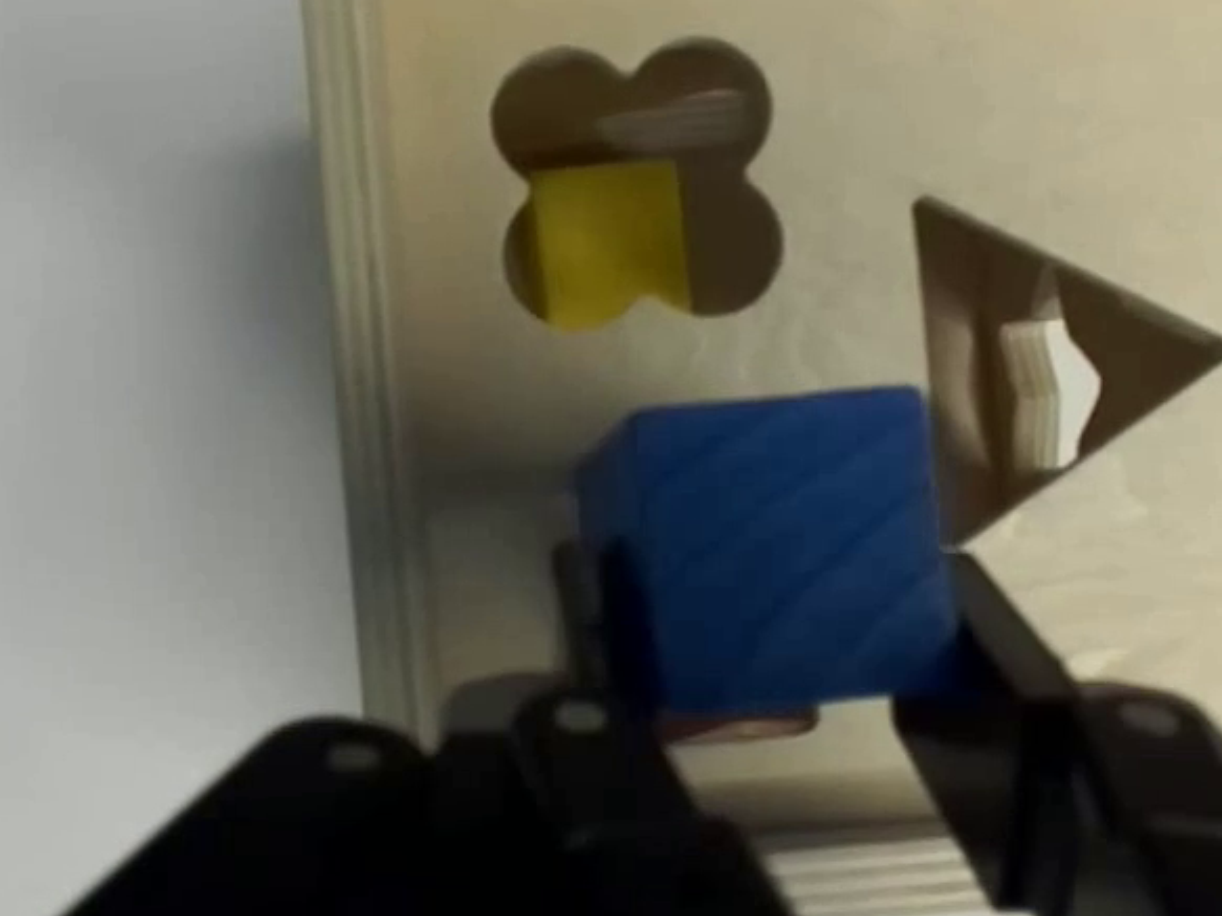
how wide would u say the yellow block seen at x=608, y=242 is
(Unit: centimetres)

Around 2.1 centimetres, I'd say.

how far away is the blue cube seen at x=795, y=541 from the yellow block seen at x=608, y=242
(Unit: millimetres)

70 millimetres or so.

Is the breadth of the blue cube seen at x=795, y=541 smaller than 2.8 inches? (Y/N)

Y.

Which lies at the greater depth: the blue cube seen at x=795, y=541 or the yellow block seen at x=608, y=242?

That's the yellow block.

